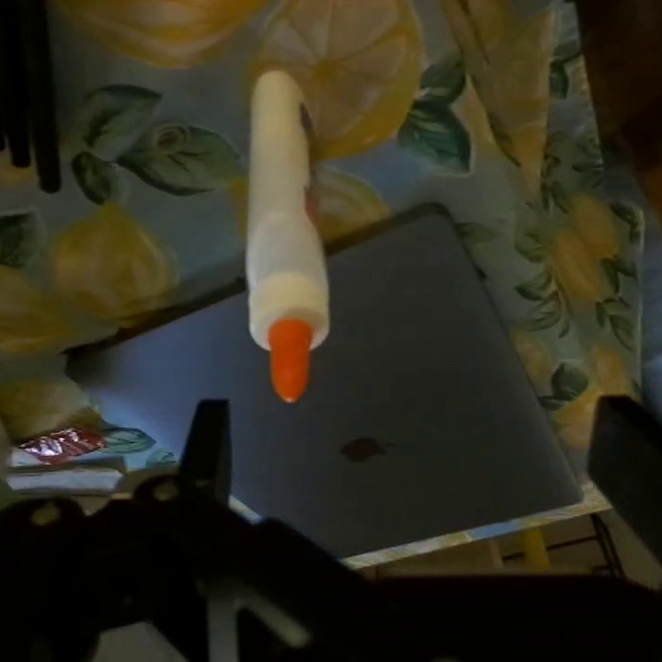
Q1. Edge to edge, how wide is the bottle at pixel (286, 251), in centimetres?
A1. I'd estimate 2.4 centimetres.

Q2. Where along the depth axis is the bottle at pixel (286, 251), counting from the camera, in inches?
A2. Looks like 8.9 inches.

